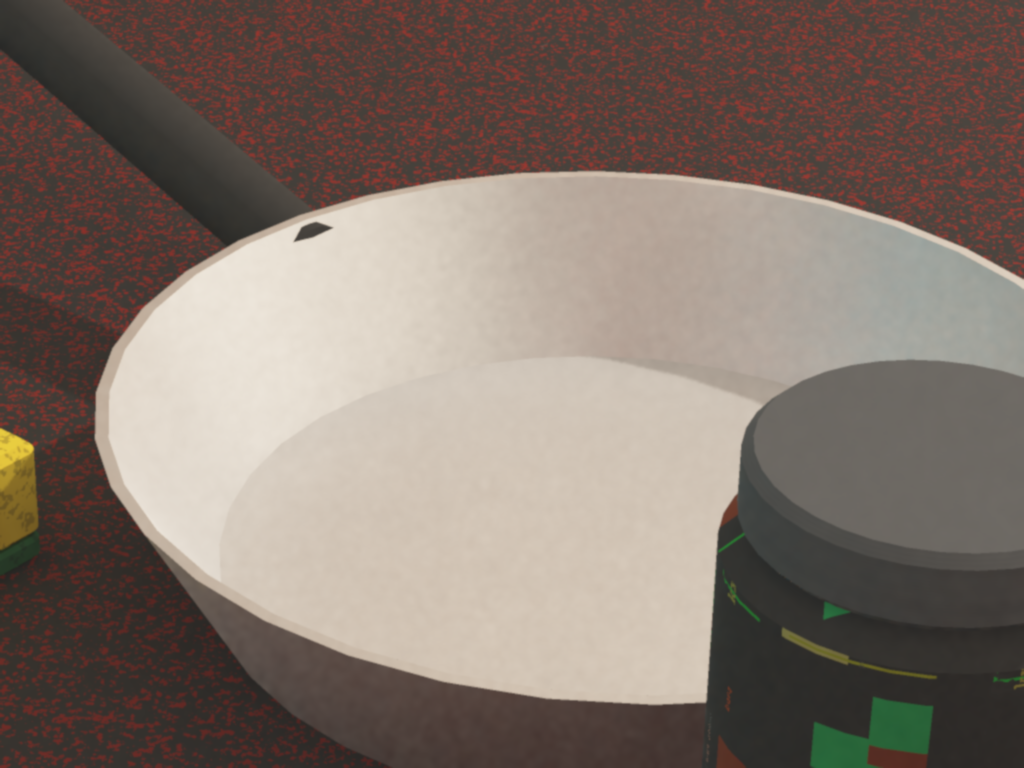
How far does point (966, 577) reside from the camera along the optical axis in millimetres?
474

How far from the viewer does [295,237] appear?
0.753m

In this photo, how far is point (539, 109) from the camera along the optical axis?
36.53 inches

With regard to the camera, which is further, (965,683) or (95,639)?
(95,639)

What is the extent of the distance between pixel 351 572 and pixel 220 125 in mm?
260

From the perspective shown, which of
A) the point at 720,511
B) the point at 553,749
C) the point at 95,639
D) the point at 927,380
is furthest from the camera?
the point at 720,511

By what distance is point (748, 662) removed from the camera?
0.501 metres

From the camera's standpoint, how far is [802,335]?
770mm

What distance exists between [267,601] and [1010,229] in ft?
0.947

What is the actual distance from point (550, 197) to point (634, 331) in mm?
42

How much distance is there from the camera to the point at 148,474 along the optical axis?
0.674 m

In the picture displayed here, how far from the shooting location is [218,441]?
0.718 meters

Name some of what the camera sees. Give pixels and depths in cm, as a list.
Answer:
- pan (478, 419): 75.2 cm

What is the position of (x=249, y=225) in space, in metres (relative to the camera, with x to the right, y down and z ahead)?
(-0.067, -0.041, 0.761)

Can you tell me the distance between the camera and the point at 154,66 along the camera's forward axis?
0.950 metres

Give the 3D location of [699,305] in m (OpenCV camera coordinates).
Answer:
(0.049, -0.021, 0.780)

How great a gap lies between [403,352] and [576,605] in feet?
0.376

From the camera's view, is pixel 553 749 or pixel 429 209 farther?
pixel 429 209
